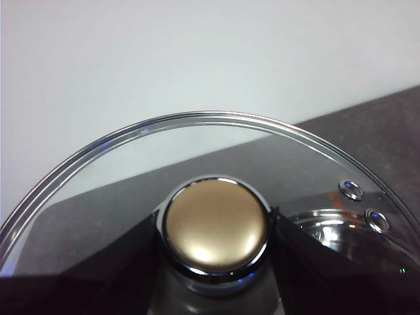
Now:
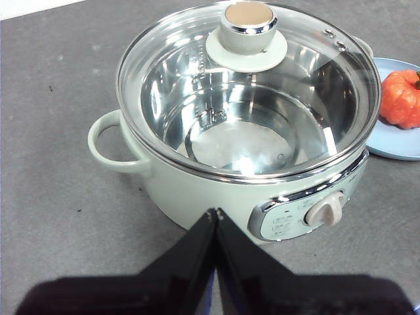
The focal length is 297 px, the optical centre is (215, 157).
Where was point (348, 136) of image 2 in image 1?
out of view
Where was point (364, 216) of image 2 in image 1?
out of view
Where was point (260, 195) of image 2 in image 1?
out of view
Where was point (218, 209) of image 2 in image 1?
on the gripper
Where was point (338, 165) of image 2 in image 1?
out of view
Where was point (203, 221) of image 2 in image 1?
on the gripper
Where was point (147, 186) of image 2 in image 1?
out of view
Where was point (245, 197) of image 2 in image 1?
out of view
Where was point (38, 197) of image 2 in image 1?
out of view
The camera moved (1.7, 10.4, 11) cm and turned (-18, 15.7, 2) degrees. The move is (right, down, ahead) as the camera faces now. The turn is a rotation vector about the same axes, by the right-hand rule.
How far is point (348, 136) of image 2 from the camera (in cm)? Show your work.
In image 1: out of view, so can't triangulate
Estimated depth ~ 23.7 cm
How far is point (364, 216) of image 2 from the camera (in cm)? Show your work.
In image 1: out of view, so can't triangulate
Estimated depth ~ 34.5 cm
